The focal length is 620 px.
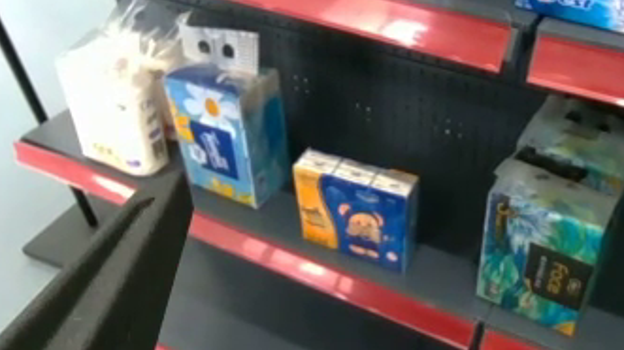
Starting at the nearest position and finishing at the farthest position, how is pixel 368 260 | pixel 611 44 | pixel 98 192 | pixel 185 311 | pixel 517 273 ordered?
pixel 611 44 < pixel 517 273 < pixel 368 260 < pixel 98 192 < pixel 185 311

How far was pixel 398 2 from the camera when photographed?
55.2 centimetres

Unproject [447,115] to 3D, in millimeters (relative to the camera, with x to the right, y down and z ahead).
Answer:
(195, -84, 873)

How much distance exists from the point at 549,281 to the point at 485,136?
0.25 metres

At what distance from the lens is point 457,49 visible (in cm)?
53.1

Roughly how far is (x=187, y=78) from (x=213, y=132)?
7.7 cm

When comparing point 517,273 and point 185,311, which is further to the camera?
point 185,311

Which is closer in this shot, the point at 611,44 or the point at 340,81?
the point at 611,44

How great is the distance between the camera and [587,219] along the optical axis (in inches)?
24.10

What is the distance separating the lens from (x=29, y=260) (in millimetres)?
1478

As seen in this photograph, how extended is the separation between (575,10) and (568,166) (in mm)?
221

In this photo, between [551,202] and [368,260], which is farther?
[368,260]

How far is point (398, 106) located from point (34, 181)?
44.74 inches

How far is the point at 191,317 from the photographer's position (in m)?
1.20

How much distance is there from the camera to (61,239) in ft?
4.88

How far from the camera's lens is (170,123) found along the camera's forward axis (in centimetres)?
97.9

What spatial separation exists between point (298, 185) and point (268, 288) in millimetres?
503

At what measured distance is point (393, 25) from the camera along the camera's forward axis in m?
0.56

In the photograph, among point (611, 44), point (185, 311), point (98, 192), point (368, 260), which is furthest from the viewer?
point (185, 311)

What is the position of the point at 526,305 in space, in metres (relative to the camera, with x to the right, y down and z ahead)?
(0.262, 0.159, 0.721)

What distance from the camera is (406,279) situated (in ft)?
2.61

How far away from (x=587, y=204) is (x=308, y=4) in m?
0.35

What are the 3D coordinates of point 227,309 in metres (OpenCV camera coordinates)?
(-0.157, 0.259, 1.206)
